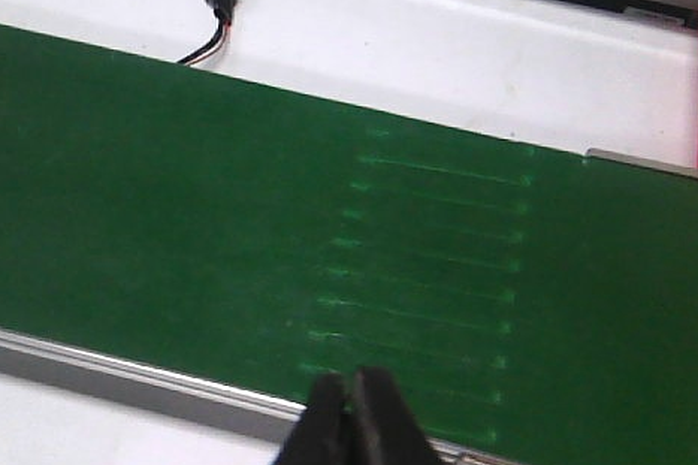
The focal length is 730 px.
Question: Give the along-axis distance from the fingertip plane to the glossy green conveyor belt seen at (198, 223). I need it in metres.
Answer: 0.203 m

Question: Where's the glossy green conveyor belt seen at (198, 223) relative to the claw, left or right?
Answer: left

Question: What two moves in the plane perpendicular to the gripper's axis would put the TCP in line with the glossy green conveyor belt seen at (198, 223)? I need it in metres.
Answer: left by 0.070 m, then down by 0.039 m

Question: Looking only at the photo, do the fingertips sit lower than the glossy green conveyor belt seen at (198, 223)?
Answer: yes

